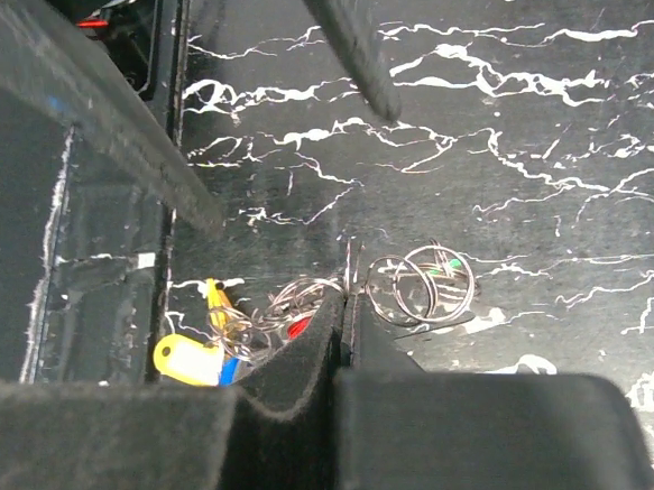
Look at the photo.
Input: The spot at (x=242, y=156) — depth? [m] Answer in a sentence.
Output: The depth of the spot at (x=242, y=156) is 0.318 m.
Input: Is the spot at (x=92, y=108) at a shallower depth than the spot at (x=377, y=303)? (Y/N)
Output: Y
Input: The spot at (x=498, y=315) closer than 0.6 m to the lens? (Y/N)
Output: Y
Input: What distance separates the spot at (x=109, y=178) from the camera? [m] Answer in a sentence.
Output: The depth at the spot at (x=109, y=178) is 0.326 m.
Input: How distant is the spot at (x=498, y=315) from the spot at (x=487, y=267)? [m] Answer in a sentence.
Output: A straight line from the spot at (x=487, y=267) to the spot at (x=498, y=315) would be 0.029 m long.
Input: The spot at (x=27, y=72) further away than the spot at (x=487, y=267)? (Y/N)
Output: N
